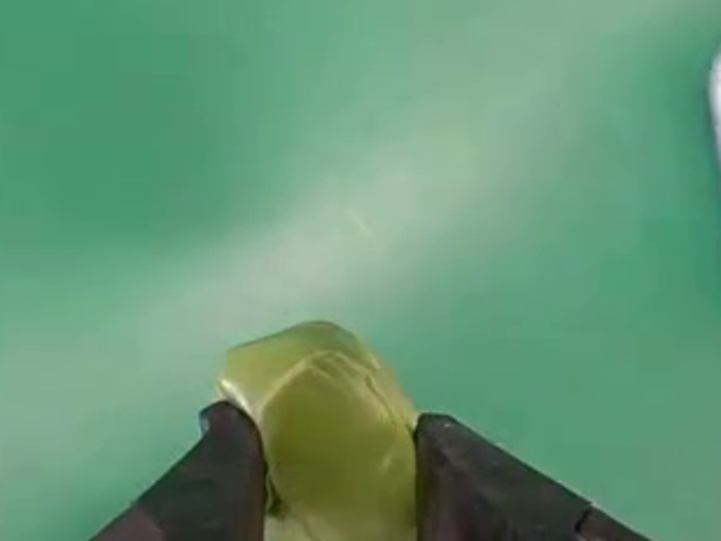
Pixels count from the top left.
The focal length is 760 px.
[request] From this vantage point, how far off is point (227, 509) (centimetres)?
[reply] Around 7.2 centimetres.
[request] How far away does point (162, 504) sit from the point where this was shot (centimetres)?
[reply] Estimated at 7.3 centimetres.
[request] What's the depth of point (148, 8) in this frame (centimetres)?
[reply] 25.0 centimetres.
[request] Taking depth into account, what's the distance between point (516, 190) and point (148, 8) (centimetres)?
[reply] I get 15.0 centimetres.
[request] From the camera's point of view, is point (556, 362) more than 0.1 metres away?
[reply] yes
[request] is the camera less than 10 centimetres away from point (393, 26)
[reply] no
